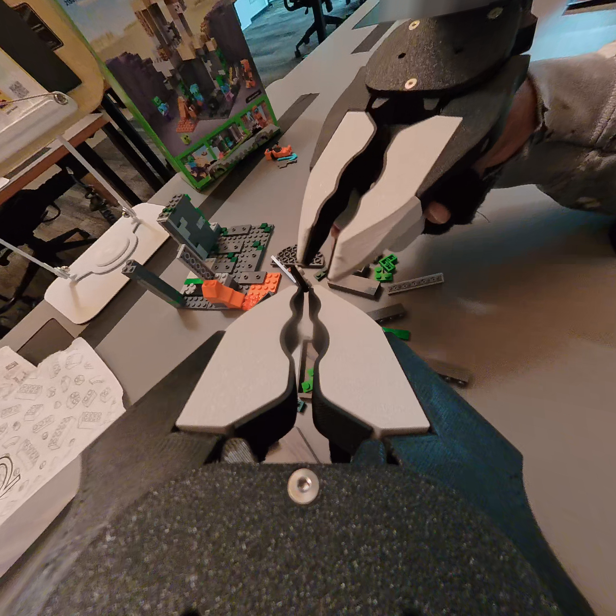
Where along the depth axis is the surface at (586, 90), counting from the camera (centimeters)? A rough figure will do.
Approx. 15 centimetres.
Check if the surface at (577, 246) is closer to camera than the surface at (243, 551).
Nope.
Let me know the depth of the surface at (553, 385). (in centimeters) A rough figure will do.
Approx. 17 centimetres.
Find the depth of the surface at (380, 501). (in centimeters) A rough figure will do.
Approx. 5 centimetres.
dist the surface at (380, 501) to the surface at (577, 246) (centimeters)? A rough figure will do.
Approx. 27 centimetres.
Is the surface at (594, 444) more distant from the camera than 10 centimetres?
Yep.
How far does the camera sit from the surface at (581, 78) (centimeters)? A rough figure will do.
Approx. 15 centimetres.
